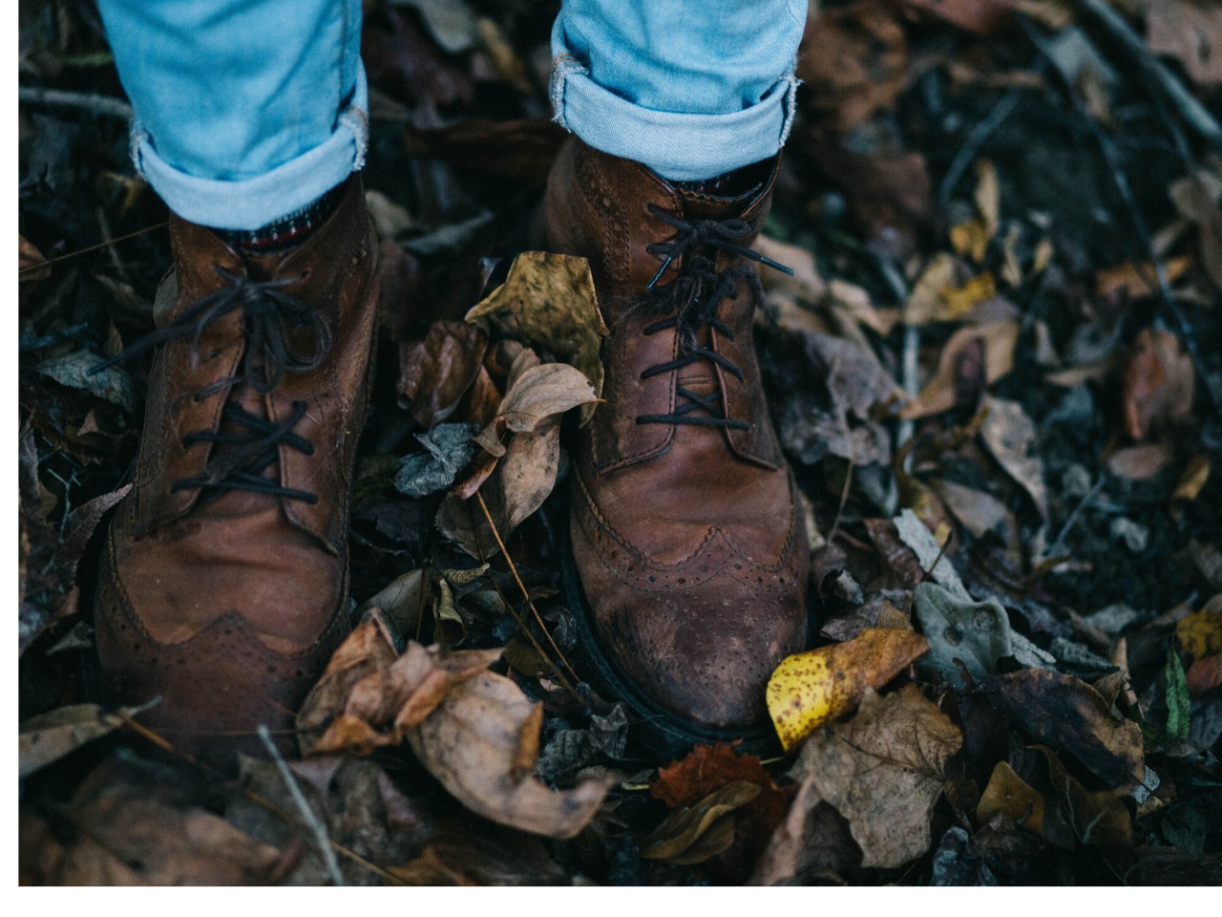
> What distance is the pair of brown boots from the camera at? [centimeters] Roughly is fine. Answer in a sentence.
From the viewpoint of this photo, the pair of brown boots is 48 cm away.
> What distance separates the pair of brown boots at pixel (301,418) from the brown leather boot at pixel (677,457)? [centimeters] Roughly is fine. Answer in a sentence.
The actual distance between the pair of brown boots at pixel (301,418) and the brown leather boot at pixel (677,457) is close to 17 cm.
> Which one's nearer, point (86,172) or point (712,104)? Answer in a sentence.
Measured from the camera, the closer of point (86,172) and point (712,104) is point (712,104).
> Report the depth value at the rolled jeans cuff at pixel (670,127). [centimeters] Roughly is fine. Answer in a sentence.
From the lens, the rolled jeans cuff at pixel (670,127) is about 47 cm away.
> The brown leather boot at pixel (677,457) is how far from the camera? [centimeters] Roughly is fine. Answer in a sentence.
Along the camera's viewing axis, the brown leather boot at pixel (677,457) is 53 cm out.
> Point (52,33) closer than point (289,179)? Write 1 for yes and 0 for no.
0
